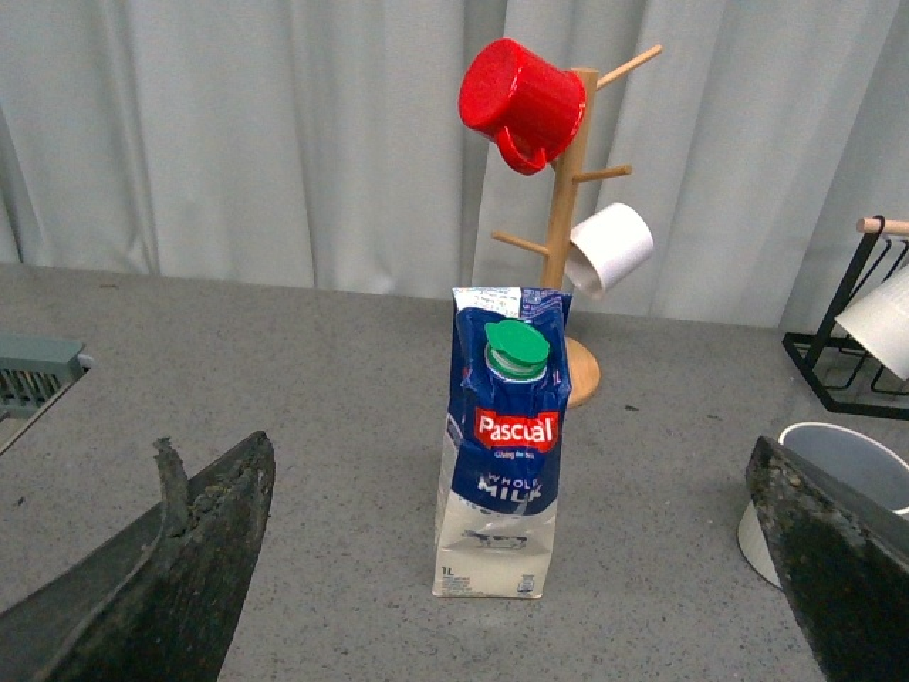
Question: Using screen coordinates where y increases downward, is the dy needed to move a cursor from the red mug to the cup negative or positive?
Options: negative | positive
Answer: positive

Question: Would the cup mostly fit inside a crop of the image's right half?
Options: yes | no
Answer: yes

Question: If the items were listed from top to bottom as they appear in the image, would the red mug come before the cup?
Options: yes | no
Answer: yes

